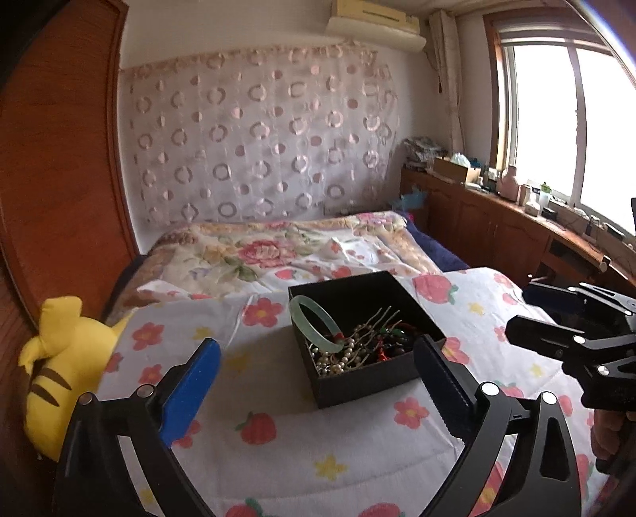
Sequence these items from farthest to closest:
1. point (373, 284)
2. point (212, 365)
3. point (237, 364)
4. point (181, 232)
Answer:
point (181, 232)
point (373, 284)
point (237, 364)
point (212, 365)

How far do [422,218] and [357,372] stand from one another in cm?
189.3

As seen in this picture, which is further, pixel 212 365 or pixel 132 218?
pixel 132 218

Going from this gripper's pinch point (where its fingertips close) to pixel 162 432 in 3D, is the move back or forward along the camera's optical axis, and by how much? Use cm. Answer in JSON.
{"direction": "back", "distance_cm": 7.9}

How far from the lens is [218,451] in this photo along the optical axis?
15.7 centimetres

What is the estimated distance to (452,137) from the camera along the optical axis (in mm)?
1648

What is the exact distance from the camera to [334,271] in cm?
86.9

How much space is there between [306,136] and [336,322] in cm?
185.9

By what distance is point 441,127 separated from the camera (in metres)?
1.798

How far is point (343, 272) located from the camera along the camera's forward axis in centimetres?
85.1

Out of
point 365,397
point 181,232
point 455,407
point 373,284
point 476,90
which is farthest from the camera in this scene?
point 476,90

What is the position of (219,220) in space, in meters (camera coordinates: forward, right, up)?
(1.933, -0.837, 0.422)

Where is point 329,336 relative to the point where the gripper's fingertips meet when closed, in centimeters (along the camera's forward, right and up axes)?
(13.7, 1.3, -3.9)

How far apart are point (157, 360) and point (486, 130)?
231.6 cm

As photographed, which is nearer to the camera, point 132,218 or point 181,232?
point 181,232

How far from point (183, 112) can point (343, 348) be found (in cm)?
205.3

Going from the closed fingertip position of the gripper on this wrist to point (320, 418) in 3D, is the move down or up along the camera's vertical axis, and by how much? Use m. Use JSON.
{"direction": "down", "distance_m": 0.100}

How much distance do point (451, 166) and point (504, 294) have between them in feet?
5.134

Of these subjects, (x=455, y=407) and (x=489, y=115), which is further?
(x=489, y=115)

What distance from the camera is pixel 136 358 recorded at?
234mm

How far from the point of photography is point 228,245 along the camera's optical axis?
110.3 cm

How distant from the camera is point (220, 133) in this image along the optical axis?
1.579 m

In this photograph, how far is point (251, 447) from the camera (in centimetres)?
16.6

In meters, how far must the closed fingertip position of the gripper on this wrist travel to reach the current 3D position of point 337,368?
0.105

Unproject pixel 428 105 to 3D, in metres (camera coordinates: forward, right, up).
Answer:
(1.784, 1.063, 1.587)

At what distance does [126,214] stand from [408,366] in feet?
4.173

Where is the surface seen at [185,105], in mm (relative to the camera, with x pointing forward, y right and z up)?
(1370, -1033, 1286)
